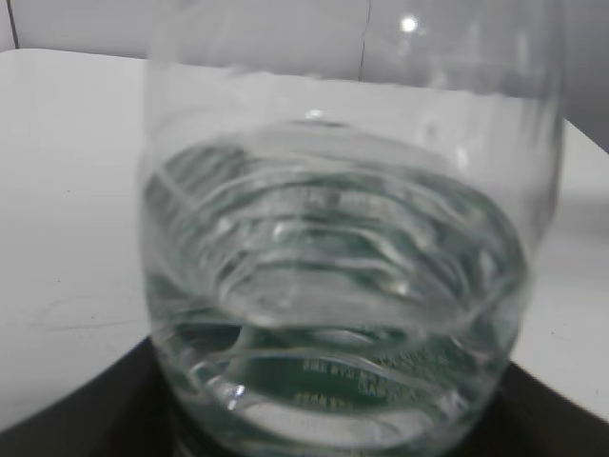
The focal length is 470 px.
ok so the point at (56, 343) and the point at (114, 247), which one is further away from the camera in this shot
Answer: Ranking the point at (56, 343) and the point at (114, 247) by depth, the farther comes out as the point at (114, 247).
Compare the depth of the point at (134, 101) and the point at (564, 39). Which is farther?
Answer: In terms of distance to the camera, between the point at (134, 101) and the point at (564, 39) the larger belongs to the point at (564, 39).
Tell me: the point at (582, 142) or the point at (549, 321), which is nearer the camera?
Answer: Comparing how far the point at (582, 142) and the point at (549, 321) are from the camera, the nearer is the point at (549, 321).
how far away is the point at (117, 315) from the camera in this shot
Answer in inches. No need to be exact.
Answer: The scene depth at the point at (117, 315) is 7 inches.
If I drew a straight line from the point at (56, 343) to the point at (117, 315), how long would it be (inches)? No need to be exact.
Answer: The straight-line distance between the point at (56, 343) and the point at (117, 315) is 1 inch.
